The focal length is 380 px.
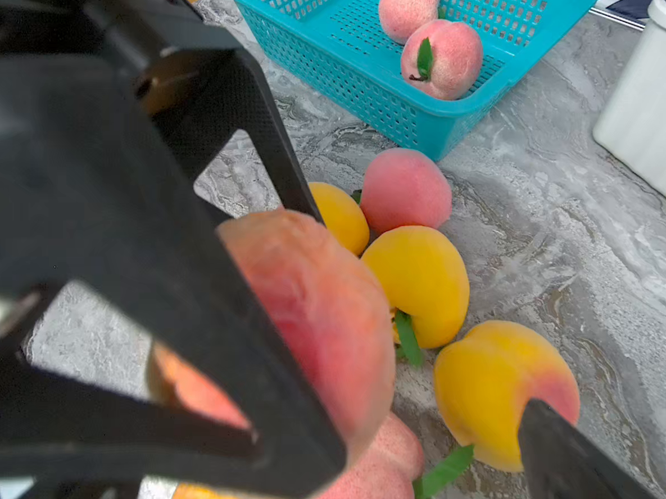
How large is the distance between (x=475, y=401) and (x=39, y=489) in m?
0.20

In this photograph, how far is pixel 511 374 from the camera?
0.21m

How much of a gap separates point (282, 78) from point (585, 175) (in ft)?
1.15

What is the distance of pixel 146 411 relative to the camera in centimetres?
7.1

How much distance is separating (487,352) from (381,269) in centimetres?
7.9

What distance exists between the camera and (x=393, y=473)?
0.667 ft

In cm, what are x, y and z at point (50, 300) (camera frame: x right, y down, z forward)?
(-4.8, 0.8, 6.5)

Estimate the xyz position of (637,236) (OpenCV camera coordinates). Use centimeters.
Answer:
(26.2, -1.2, 32.2)

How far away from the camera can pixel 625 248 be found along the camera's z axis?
12.52 inches

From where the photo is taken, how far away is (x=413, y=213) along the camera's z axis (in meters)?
0.29

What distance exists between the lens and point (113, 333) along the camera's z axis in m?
0.33

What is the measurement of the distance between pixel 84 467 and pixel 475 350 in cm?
21.1

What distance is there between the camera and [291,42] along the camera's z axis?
37.9cm

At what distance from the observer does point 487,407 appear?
21.3 cm

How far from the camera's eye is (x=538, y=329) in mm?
297

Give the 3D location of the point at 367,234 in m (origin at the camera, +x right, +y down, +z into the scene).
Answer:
(0.027, -0.013, 0.302)

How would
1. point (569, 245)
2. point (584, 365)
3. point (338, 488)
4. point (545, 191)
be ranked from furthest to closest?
point (545, 191)
point (569, 245)
point (584, 365)
point (338, 488)

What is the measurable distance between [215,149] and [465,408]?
0.614 ft

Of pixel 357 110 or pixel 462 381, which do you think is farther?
pixel 357 110

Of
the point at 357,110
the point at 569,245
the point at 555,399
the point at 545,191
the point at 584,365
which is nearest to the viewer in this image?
the point at 555,399

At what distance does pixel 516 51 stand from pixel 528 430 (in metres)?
0.45

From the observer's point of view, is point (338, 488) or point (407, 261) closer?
point (338, 488)

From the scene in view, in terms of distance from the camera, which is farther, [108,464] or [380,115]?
[380,115]
